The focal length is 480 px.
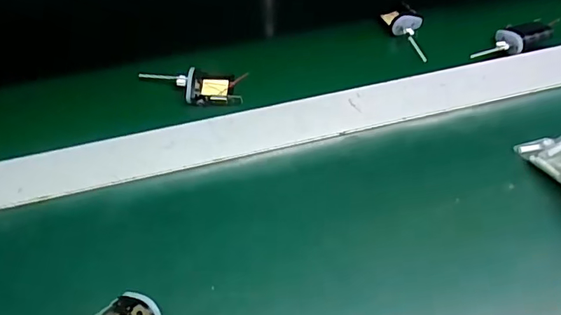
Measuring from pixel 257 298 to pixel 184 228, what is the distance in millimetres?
83

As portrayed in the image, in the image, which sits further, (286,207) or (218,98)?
(218,98)

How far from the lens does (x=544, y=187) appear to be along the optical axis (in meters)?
0.39

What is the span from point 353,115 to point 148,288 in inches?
8.91

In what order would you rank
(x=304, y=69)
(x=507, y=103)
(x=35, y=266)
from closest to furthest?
(x=35, y=266), (x=507, y=103), (x=304, y=69)

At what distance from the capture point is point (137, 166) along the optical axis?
0.40 metres

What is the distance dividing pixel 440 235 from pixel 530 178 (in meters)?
0.10

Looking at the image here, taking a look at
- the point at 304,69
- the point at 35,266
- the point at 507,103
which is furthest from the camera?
the point at 304,69

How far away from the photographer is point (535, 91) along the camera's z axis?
1.439 ft

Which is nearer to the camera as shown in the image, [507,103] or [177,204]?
[177,204]

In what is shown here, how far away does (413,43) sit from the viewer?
0.48m

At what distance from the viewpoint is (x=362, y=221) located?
378 millimetres

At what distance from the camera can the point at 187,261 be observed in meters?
0.36

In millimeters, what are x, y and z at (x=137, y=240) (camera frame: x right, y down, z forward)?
(-112, 65, 372)

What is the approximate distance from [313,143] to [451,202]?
0.12m

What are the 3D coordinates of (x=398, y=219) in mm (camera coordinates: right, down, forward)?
(94, 49, 378)

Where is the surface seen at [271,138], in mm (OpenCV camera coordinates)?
(-8, -17, 418)

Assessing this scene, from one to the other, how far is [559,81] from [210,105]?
32.5 cm

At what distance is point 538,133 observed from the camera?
40.6 cm

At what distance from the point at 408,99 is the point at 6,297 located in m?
0.37

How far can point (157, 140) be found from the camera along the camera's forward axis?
421 millimetres

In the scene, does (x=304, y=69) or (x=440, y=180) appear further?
(x=304, y=69)

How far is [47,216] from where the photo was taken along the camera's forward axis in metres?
0.38
